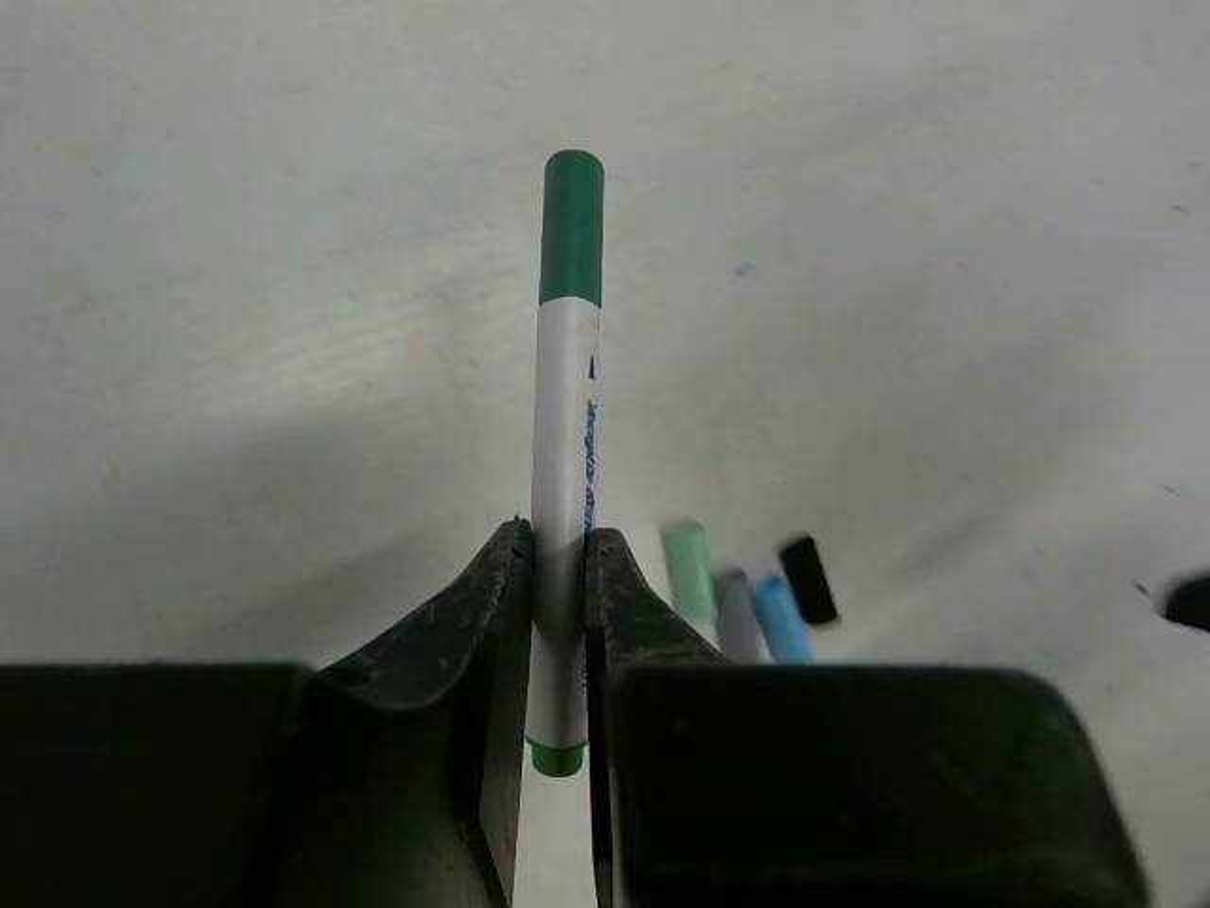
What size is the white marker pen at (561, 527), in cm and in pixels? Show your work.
Physical size ≈ 12.0 cm
Edges: (553, 776), (575, 150)
Size in the image = √((575 - 553)² + (776 - 150)²) = 626 px
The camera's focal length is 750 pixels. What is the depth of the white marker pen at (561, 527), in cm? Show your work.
Distance = focal length · physical size / size in the image = 750 · 12.0 / 626 = 14.4 cm
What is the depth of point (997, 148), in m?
0.28
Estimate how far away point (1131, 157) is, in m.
0.31
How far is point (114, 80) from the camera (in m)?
0.18
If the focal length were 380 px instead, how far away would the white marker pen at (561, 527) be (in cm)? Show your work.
Distance = focal length · physical size / size in the image = 380 · 12.0 / 626 = 7.3 cm
